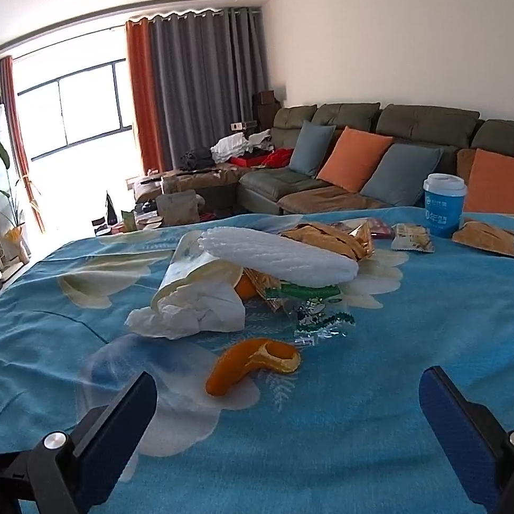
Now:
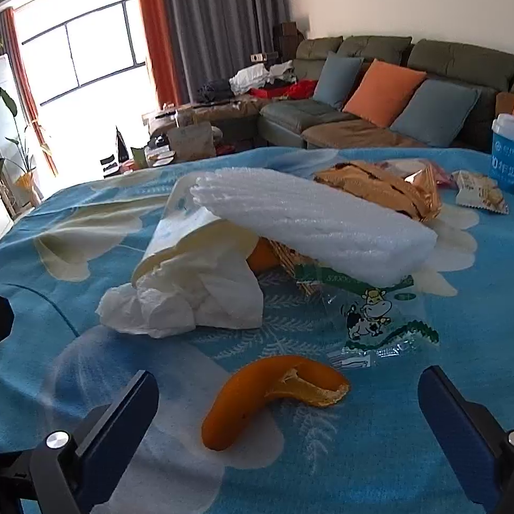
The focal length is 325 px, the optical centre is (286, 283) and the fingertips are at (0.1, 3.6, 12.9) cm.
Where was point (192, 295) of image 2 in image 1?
[197, 311]
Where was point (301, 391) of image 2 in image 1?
[270, 362]
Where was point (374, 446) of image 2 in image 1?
[320, 393]
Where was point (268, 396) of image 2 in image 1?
[248, 365]
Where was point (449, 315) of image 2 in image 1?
[374, 318]
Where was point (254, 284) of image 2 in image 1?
[239, 303]
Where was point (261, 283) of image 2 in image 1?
[244, 304]
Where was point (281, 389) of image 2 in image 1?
[257, 359]
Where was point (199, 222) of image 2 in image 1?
[202, 262]
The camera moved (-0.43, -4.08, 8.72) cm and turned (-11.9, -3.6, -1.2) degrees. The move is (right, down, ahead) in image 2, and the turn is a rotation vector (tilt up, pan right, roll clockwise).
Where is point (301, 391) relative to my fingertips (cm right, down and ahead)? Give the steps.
Same point in image 1: (270, 362)
Lens distortion: small
Without the rotation = (270, 362) rotated by (11.9, 3.6, 1.2) degrees = (290, 293)
Disparity in y = 293 - 391 = -98 px
Pixels from centre = 293 - 283 = 10 px
Depth = (focal length * move down - pixels from centre * move ahead) / disparity = (325 * (-4.08) - 10 * 8.72) / (-98) = (-1326 - 87.2) / (-98) = -1413.2 / (-98) = 14.4 cm
Right of the camera ~ 0.7 cm
Down from the camera ~ 5.0 cm
From the fingertips = (right, down, depth) - fingertips = (0.7, 5.0, 14.4) - (0.1, 3.6, 12.9) = (0.6, 1.4, 1.5) cm
If I closed now, would that point be between the fingertips? maybe
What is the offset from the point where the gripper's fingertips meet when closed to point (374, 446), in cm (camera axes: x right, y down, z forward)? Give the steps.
Same point in image 1: (320, 393)
Lens distortion: too large to triangulate
Depth by eye ~ 12.2 cm
Right of the camera ~ 3.7 cm
Down from the camera ~ 6.9 cm
From the fingertips = (right, down, depth) - fingertips = (3.7, 6.9, 12.2) - (0.1, 3.6, 12.9) = (3.6, 3.3, -0.7) cm
If I closed now, would that point be between the fingertips? no
